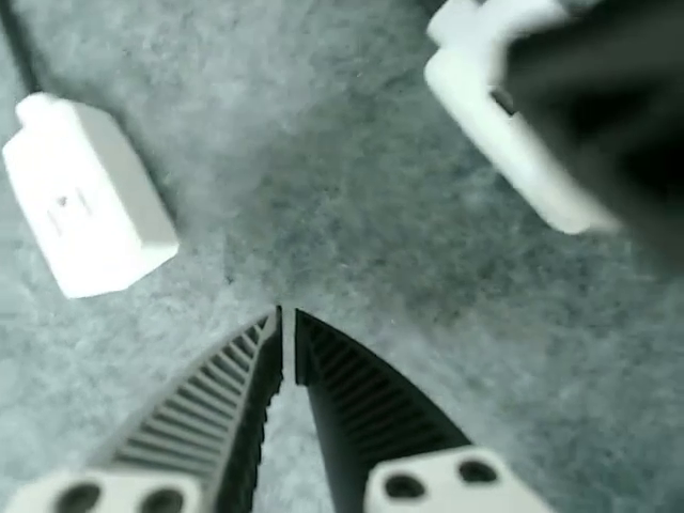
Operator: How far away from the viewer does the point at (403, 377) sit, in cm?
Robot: 10 cm.
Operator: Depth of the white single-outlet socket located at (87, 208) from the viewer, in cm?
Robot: 13 cm.
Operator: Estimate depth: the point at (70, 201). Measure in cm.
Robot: 13 cm.
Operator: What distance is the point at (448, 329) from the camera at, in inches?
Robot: 5 in.
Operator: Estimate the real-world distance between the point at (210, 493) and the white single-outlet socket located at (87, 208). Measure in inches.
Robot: 4 in.
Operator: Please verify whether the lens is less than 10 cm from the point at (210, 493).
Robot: Yes.
